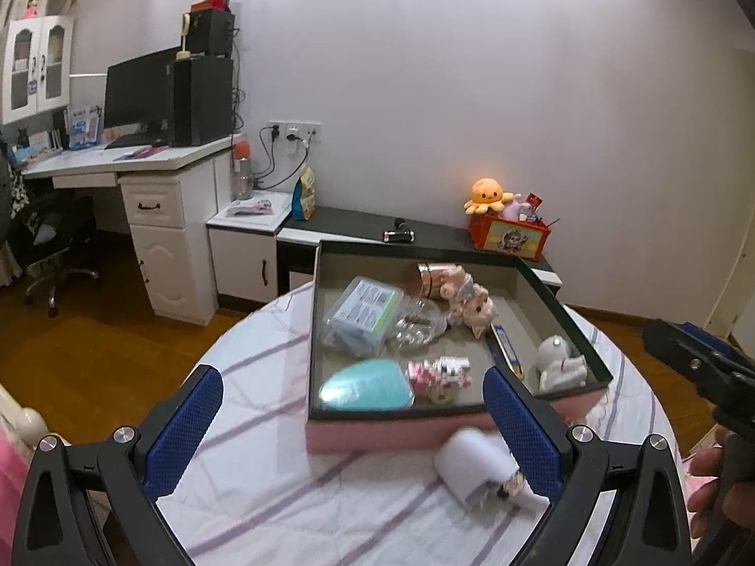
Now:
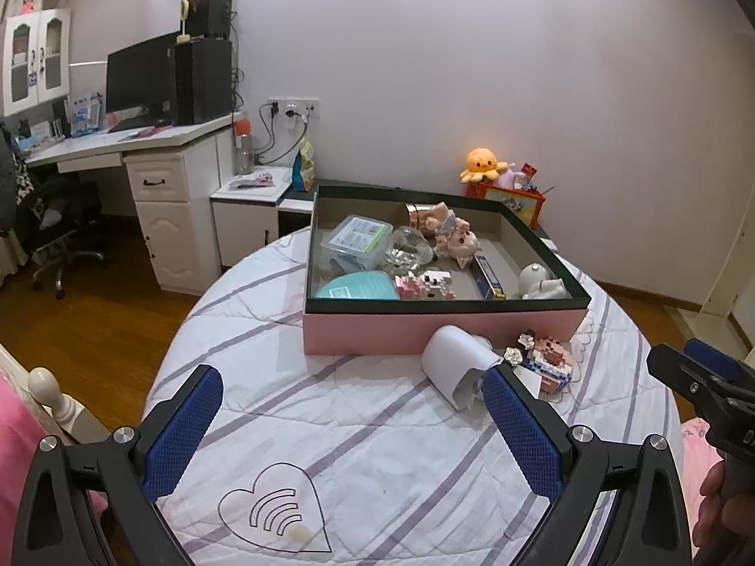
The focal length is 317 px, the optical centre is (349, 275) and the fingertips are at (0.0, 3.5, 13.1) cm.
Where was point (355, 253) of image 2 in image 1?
[362, 331]
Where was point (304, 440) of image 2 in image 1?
[308, 551]
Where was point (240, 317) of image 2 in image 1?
[233, 405]
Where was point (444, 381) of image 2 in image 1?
[458, 486]
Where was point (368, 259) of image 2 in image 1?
[376, 337]
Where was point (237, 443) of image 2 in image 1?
[237, 552]
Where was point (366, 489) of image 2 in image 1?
out of view
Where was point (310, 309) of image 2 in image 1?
[315, 416]
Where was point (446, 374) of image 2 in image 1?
[460, 481]
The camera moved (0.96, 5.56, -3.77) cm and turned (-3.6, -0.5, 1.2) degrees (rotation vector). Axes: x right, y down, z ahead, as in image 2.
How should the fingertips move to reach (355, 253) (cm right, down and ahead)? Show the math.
In image 1: (362, 331)
Lens distortion: small
Without the rotation = (362, 331) rotated by (3.6, 0.5, -1.2) degrees = (366, 310)
Parallax in y = 310 − 253 = 57 px
Pixels from centre = 310 − 275 = 35 px
Depth = (focal length × move down − pixels from centre × move ahead) / parallax = (317 × 5.56 − 35 × (-3.77)) / 57 = (1762.52 − (-131.95)) / 57 = 1894.47 / 57 = 33.2 cm
Right of the camera = (x − centre x) × depth / focal length = (355 − 349) × 33.2 / 317 = 0.6 cm
Down from the camera = (y − centre y) × depth / focal length = (253 − 275) × 33.2 / 317 = -2.3 cm
From the fingertips = (right, down, depth) − fingertips = (0.6, -2.3, 33.2) − (0.0, 3.5, 13.1) = (0.6, -5.8, 20.1) cm
Is that point where the fingertips would close? no
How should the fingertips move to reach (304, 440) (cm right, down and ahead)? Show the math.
In image 1: (308, 551)
Lens distortion: too large to triangulate
Depth by eye ≈ 19.1 cm
Right of the camera ≈ -3.1 cm
Down from the camera ≈ 11.1 cm
From the fingertips = (right, down, depth) − fingertips = (-3.1, 11.1, 19.1) − (0.0, 3.5, 13.1) = (-3.1, 7.6, 6.0) cm
Is that point where the fingertips would close? no
